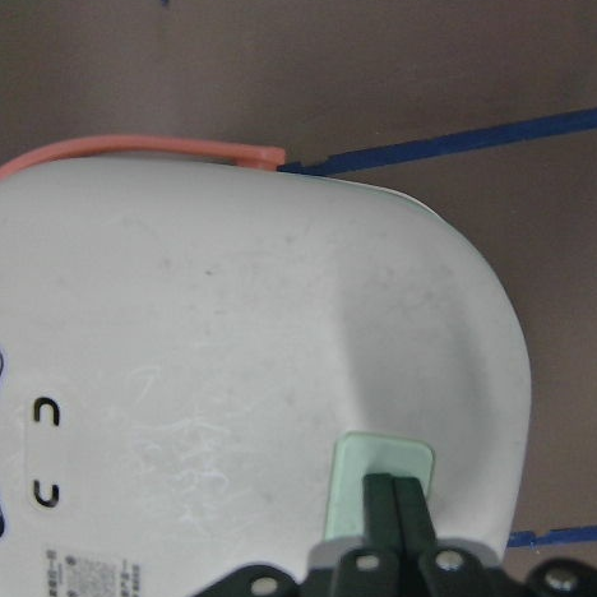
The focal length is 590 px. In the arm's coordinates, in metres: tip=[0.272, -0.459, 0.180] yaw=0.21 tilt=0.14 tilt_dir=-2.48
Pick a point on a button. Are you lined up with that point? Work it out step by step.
Button: pixel (376, 452)
Spot straight below the gripper: (410, 349)
Offset right in the picture ≈ -0.003 m
Offset up in the picture ≈ 0.018 m (measured parallel to the ground, though from here the point appears below the landing spot)
Picture right, in the arm's axes = (cos(yaw), sin(yaw)) = (cos(0.21), sin(0.21)) = (0.978, 0.208)
Picture up, in the arm's axes = (-sin(yaw), cos(yaw)) = (-0.208, 0.978)
Move = offset right × picture right + offset up × picture up = -0.003 × (0.978, 0.208) + 0.018 × (-0.208, 0.978) = (-0.007, 0.017) m
Goal = tip + move = (0.272, -0.459) + (-0.007, 0.017) = (0.265, -0.442) m
Length of the move = √((-0.007)² + 0.017²) = 0.018 m
Lined up (within 0.02 m)? 0.018 < 0.02, so yes
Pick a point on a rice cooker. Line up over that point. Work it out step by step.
Rice cooker: pixel (193, 373)
Spot straight below the gripper: (410, 349)
Offset right in the picture ≈ -0.052 m
Offset up in the picture ≈ 0.040 m (measured parallel to the ground, though from here the point appears below the landing spot)
Picture right, in the arm's axes = (cos(yaw), sin(yaw)) = (cos(0.21), sin(0.21)) = (0.978, 0.208)
Picture up, in the arm's axes = (-sin(yaw), cos(yaw)) = (-0.208, 0.978)
Move = offset right × picture right + offset up × picture up = -0.052 × (0.978, 0.208) + 0.040 × (-0.208, 0.978) = (-0.059, 0.028) m
Goal = tip + move = (0.272, -0.459) + (-0.059, 0.028) = (0.213, -0.431) m
Length of the move = √((-0.059)² + 0.028²) = 0.065 m
Lined up before the move (within 0.02 m)? 0.065 ≥ 0.02, so no
